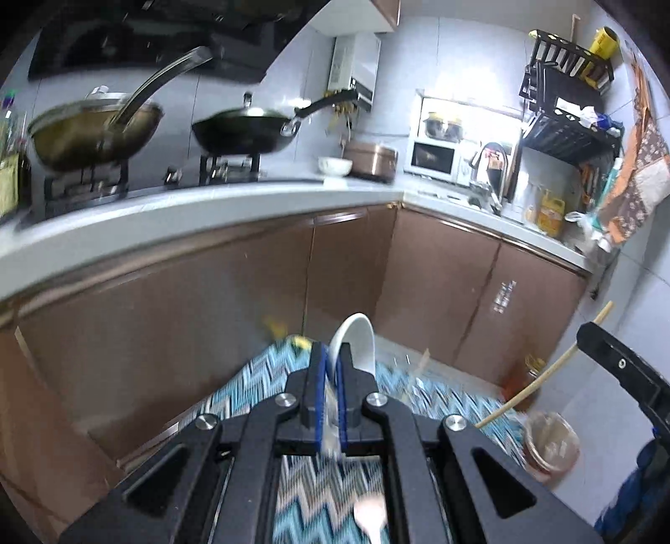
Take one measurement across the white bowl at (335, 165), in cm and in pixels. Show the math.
Physical span ≈ 17.3 cm
Edge pixels: (317, 165), (351, 169)
Apparent span = √((351 - 317)² + (169 - 165)²) = 34 px
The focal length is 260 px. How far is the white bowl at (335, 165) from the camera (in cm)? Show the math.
Distance = focal length · physical span / apparent span = 260 · 17.3 / 34 = 132.3 cm
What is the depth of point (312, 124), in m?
1.193
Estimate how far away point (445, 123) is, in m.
1.210
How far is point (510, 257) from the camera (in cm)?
83.7
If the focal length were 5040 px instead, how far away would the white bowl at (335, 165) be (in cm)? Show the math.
Distance = focal length · physical span / apparent span = 5040 · 17.3 / 34 = 2564.5 cm
